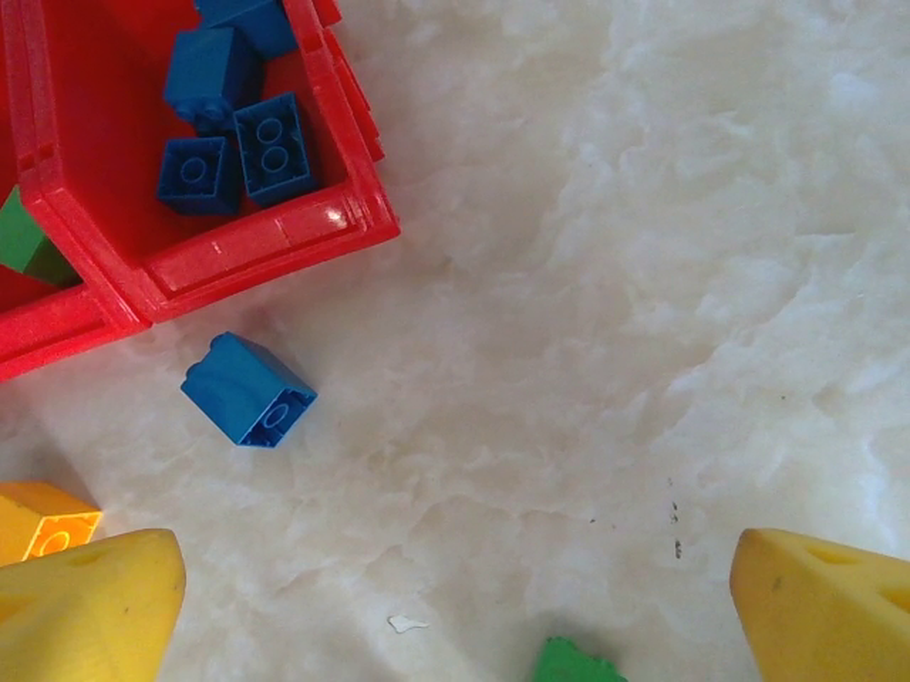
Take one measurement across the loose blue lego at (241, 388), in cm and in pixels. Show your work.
True span ≈ 4.8 cm
Edges: (205, 358), (289, 428)
Apparent span = √((289 - 205)² + (428 - 358)²) = 109 px
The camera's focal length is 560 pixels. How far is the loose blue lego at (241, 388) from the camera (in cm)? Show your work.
Depth = focal length · true span / apparent span = 560 · 4.8 / 109 = 24.7 cm
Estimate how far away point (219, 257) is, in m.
0.237
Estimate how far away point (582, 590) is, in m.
0.219
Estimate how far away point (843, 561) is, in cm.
7.7
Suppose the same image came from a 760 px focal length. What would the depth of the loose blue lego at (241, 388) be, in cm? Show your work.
Depth = focal length · true span / apparent span = 760 · 4.8 / 109 = 33.5 cm
